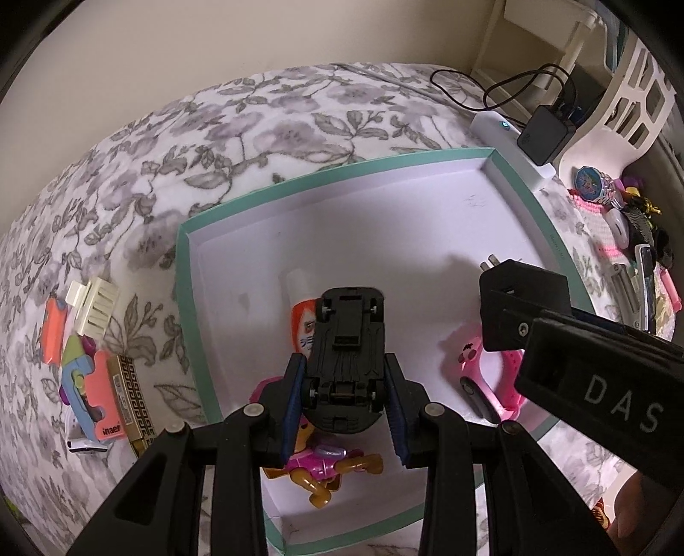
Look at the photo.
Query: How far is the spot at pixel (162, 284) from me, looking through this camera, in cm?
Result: Roughly 17.7 cm.
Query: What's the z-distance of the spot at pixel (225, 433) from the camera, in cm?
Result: Roughly 6.4 cm.
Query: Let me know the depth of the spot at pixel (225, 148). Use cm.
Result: Roughly 22.6 cm.
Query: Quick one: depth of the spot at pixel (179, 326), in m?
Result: Roughly 0.168 m.
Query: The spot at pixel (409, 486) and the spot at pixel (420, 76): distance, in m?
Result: Roughly 0.514 m.
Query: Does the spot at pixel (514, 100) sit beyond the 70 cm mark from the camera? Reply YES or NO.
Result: NO.
